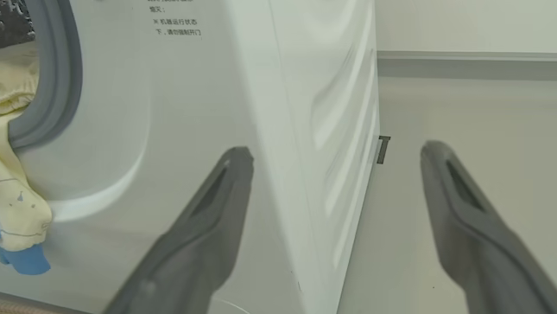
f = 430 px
[request] The washing machine at pixel (270, 52) from point (234, 10), distance (millimeters)? Roughly is fine. Answer in JSON.
[reply] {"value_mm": 54}
[request] Point (411, 272) from point (553, 46), distance (millimeters)? Roughly is fine. Answer in JSON.
[reply] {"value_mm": 525}
[request] Point (325, 112) from point (542, 141), distance (millimeters)? Roughly is fine. Answer in JSON.
[reply] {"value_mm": 512}
